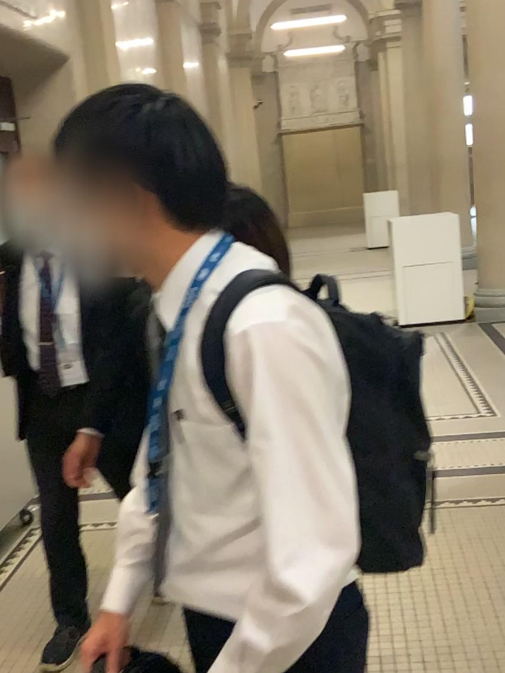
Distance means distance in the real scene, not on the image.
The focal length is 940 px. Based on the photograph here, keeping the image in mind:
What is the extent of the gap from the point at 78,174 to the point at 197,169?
18 centimetres

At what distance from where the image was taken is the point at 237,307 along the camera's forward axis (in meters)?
1.22

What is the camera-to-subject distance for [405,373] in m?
1.37

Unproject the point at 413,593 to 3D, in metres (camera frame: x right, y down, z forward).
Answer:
(0.58, 0.93, 3.39)

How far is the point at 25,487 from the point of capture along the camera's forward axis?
436 centimetres

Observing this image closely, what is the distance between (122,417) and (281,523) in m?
2.05

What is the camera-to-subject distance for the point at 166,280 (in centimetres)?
137

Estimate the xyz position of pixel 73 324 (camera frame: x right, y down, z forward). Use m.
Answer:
(-0.59, -0.04, 3.09)

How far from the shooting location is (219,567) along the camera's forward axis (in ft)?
4.54

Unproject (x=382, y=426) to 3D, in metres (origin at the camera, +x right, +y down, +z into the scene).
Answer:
(0.19, 0.13, 1.37)

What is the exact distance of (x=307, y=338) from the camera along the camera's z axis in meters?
1.21

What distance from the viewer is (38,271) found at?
3.13 metres

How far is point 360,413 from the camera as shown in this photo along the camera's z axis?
1.37 m

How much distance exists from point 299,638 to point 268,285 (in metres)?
0.46

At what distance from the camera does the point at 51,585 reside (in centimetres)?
333
